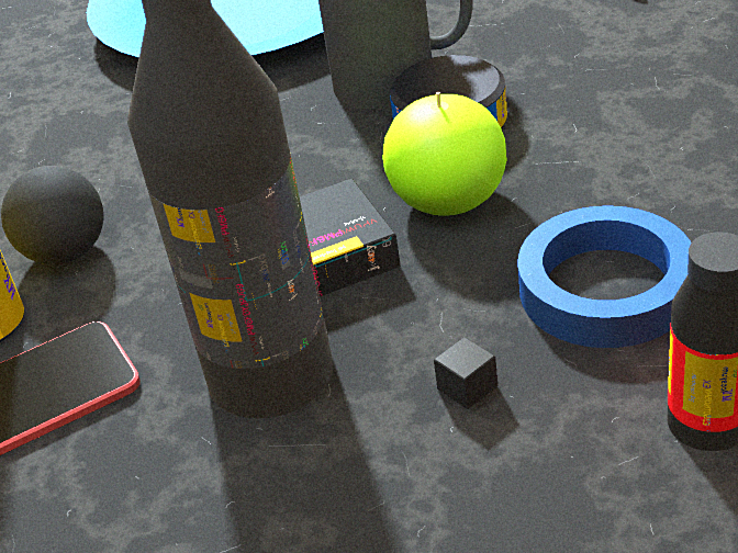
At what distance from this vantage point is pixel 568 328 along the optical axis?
2.308 ft

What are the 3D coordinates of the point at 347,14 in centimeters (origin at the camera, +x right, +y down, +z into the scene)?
(-1.6, -19.2, 88.7)

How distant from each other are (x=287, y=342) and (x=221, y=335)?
1.43 inches

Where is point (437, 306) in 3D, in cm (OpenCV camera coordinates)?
(4.3, 1.9, 75.0)

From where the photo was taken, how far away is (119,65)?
41.02 inches

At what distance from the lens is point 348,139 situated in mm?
907

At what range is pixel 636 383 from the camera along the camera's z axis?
0.678 m

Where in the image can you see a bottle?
(714, 345)

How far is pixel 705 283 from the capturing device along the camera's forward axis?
573mm

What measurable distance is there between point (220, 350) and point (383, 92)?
32.9cm

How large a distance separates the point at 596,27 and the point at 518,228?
0.270 metres

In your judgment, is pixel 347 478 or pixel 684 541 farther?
pixel 347 478

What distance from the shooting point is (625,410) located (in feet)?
2.176

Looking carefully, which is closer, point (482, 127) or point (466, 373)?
point (466, 373)

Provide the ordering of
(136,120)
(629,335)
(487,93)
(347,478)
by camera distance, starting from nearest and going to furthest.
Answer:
(136,120) → (347,478) → (629,335) → (487,93)

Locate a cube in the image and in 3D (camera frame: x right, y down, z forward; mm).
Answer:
(466, 372), at (54, 53, 667)

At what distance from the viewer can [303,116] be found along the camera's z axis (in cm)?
94.0

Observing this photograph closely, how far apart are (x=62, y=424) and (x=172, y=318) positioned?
10.3cm

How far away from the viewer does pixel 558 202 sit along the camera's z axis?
815 mm
